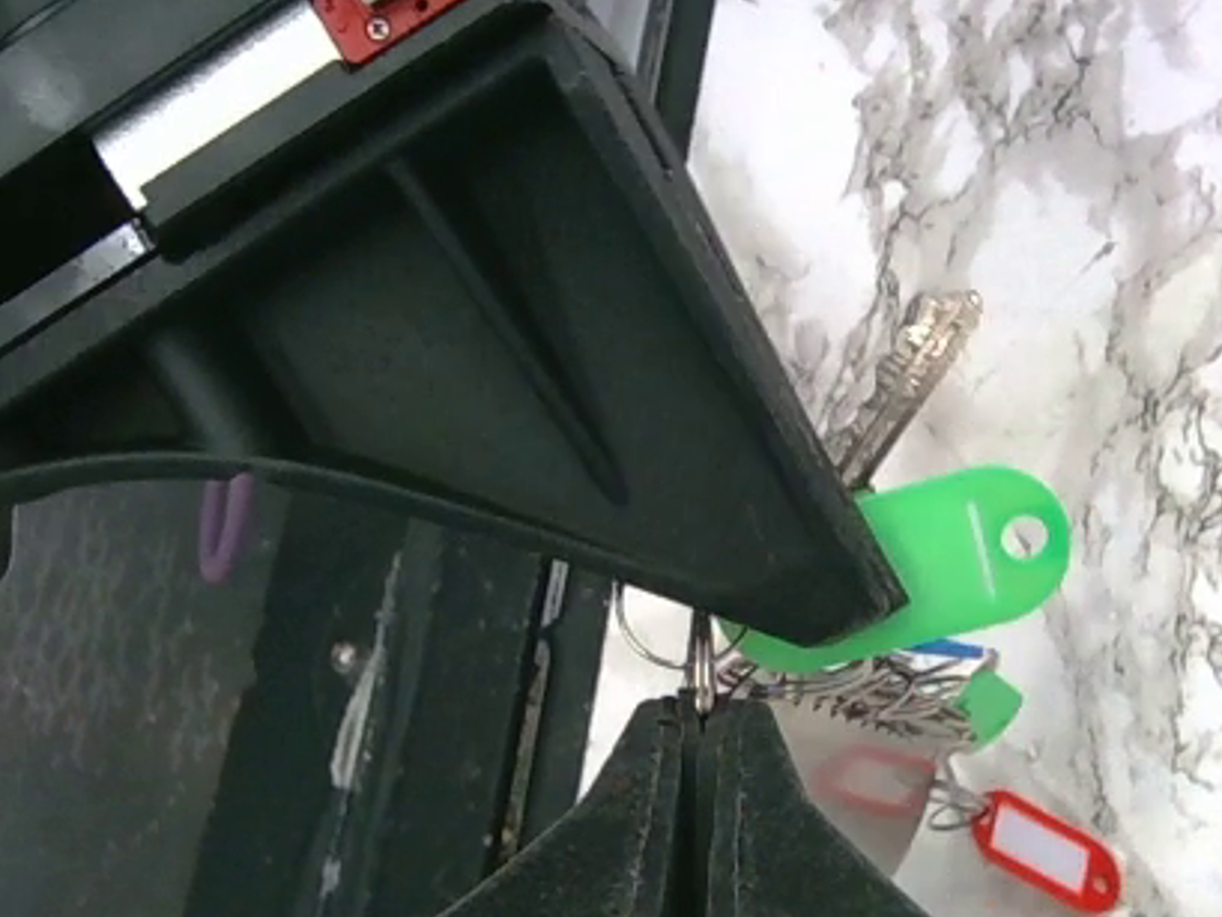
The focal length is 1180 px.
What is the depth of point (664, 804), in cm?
10.4
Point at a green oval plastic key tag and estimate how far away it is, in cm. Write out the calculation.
Location: (978, 542)
Edge pixels: (881, 493), (918, 641)
Size in the image = sqrt((918 - 881)^2 + (641 - 493)^2) = 153 px
Actual size ≈ 2.1 cm
Depth = focal length * actual size / size in the image = 1180 * 2.1 / 153 = 16.2 cm
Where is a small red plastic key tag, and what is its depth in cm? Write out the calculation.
Location: (1026, 840)
Edge pixels: (980, 814), (1120, 894)
Size in the image = sqrt((1120 - 980)^2 + (894 - 814)^2) = 161 px
Actual size ≈ 4.4 cm
Depth = focal length * actual size / size in the image = 1180 * 4.4 / 161 = 32.2 cm
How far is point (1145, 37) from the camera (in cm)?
42.5
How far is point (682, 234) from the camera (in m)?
0.14
